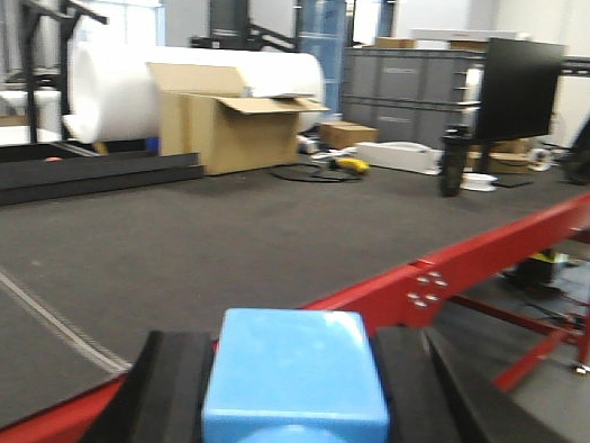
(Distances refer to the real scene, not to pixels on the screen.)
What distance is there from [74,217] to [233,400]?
122.9 cm

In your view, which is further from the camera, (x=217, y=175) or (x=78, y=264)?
(x=217, y=175)

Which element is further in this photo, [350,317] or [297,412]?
[350,317]

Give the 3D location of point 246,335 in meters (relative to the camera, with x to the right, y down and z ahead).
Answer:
(-0.010, 0.023, 0.112)

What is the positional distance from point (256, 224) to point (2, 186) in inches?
22.87

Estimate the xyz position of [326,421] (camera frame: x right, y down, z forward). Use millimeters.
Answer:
(5, 33, 92)

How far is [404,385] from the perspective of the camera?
102mm

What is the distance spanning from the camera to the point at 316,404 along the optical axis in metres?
0.095

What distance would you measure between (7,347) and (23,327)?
5.6 cm

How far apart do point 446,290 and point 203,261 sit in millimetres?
492

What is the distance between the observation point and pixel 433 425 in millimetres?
92

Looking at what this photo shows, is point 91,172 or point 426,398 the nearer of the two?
point 426,398

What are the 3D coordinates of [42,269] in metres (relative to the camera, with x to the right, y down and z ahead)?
(-0.425, 0.080, 0.941)

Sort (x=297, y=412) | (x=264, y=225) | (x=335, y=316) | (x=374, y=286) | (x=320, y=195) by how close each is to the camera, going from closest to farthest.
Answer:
(x=297, y=412) < (x=335, y=316) < (x=374, y=286) < (x=264, y=225) < (x=320, y=195)

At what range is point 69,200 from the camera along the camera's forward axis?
4.432 ft

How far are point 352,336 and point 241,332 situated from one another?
23mm

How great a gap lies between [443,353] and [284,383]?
0.109ft

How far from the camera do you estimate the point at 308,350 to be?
0.109 meters

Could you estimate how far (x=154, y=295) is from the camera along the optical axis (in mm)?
877

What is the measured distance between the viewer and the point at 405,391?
100mm

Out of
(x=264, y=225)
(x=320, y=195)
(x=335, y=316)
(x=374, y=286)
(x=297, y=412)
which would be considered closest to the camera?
(x=297, y=412)

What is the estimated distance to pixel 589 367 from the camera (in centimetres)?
308.4

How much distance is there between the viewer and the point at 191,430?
0.090m
